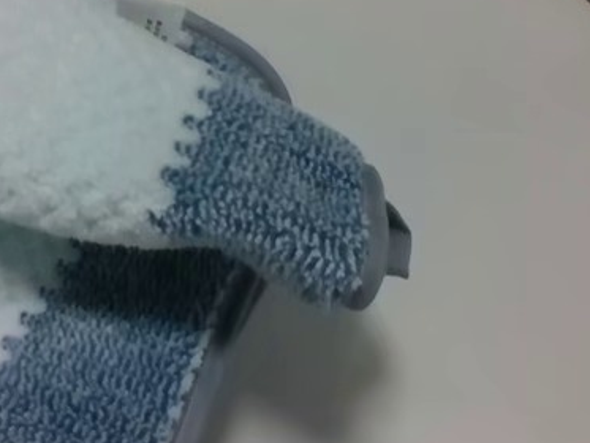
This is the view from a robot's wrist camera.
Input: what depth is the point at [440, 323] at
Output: It's roughly 312 millimeters from the lens.
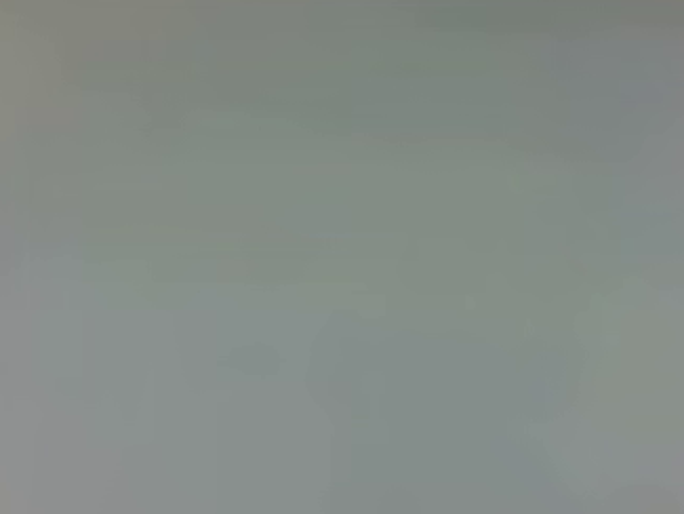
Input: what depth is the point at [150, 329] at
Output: It's roughly 480 millimeters from the lens.
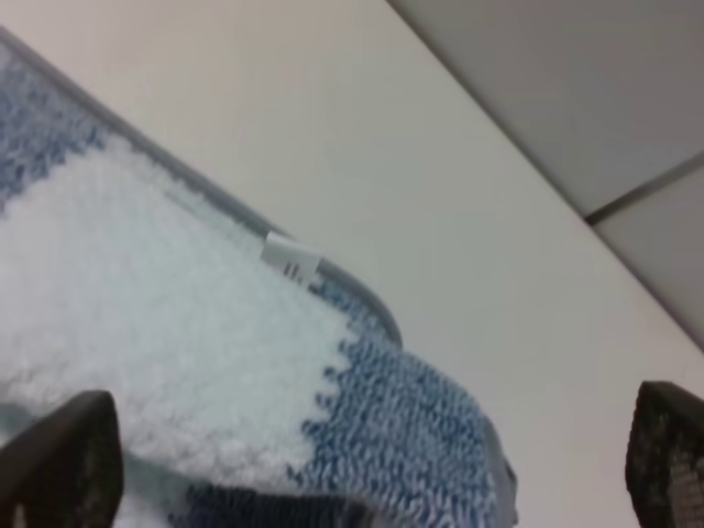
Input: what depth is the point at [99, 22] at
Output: It's roughly 245 millimeters from the lens.
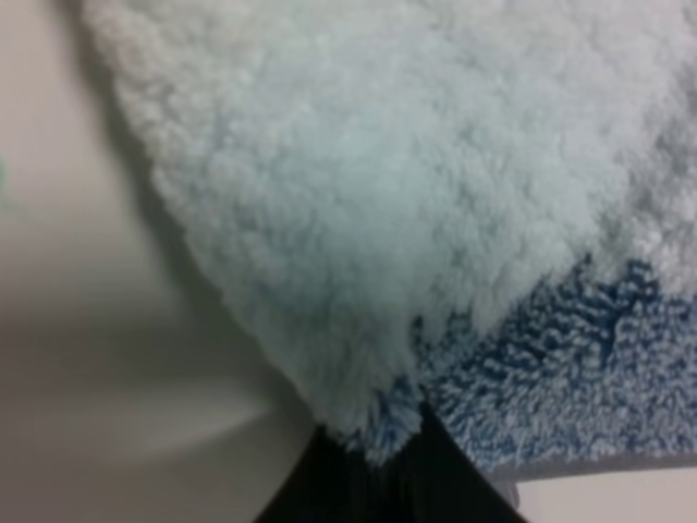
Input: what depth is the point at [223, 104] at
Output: It's roughly 77 millimeters from the lens.
